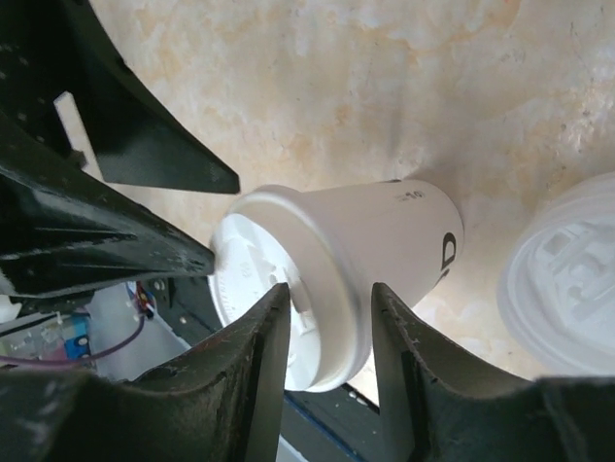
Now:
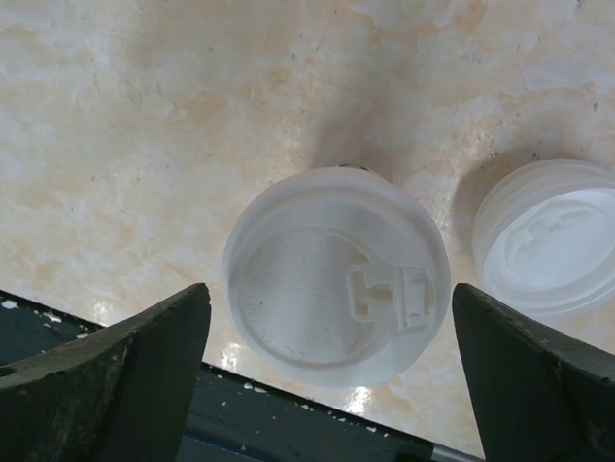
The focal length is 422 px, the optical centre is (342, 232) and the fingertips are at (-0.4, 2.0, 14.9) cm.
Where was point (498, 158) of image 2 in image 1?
[567, 172]
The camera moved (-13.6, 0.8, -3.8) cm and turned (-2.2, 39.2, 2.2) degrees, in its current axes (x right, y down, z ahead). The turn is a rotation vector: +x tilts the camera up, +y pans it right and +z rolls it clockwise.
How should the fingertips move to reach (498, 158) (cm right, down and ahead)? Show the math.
In image 1: (567, 172)
Lens distortion: small
Corrected for the turn = (567, 172) rotated by (2.2, -39.2, -2.2) degrees = (257, 159)
Shift in x = 257 - 498 = -241 px
Pixels from centre = 257 - 342 = -85 px
Depth = (focal length * move right - pixels from centre * move ahead) / shift = (422 * (-13.6) - (-85) * (-3.8)) / (-241) = (-5739.2 - 323) / (-241) = -6062.2 / (-241) = 25.2 cm
Right of the camera ≈ 9.4 cm
Down from the camera ≈ -4.5 cm
From the fingertips = (right, down, depth) - fingertips = (9.4, -4.5, 25.2) - (-0.4, 2.0, 14.9) = (9.8, -6.5, 10.3) cm
Between the fingers? no
